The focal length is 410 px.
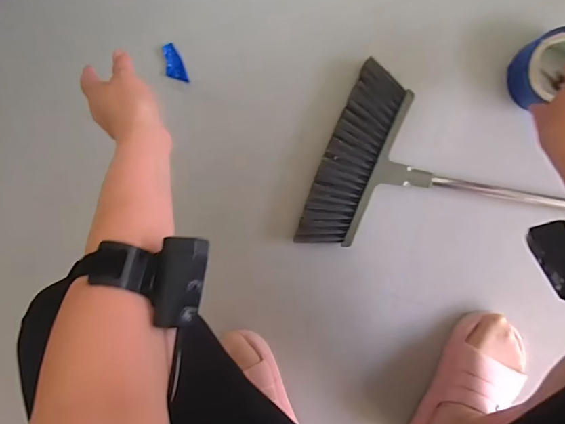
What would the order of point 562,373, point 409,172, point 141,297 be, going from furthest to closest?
point 409,172, point 562,373, point 141,297

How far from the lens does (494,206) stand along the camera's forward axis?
634mm

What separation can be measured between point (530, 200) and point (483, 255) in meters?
0.101

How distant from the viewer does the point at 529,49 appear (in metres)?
0.592

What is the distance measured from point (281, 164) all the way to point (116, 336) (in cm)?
44.0

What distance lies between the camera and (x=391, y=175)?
2.055 feet

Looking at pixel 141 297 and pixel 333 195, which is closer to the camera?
pixel 141 297

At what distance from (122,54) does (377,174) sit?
0.386m

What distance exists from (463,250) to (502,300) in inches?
3.78

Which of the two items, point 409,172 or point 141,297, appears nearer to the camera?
point 141,297

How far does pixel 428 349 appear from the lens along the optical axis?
2.200 feet

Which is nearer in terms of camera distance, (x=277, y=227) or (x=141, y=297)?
(x=141, y=297)

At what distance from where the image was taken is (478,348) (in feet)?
2.043

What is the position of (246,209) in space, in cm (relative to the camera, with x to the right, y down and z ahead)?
(-6.0, -0.4, 67.1)

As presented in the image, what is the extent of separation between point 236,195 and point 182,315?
382 mm

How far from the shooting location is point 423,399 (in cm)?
67.5

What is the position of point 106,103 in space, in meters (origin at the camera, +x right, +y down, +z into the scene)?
(-0.164, -0.101, 0.373)

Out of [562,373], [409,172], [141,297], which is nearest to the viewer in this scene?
[141,297]

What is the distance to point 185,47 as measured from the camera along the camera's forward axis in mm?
648

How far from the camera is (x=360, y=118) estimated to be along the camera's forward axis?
618 mm

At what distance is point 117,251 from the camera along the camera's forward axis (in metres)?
0.308

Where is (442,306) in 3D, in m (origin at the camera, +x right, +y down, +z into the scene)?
(0.249, 0.148, 0.662)

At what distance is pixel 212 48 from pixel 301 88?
15.6cm
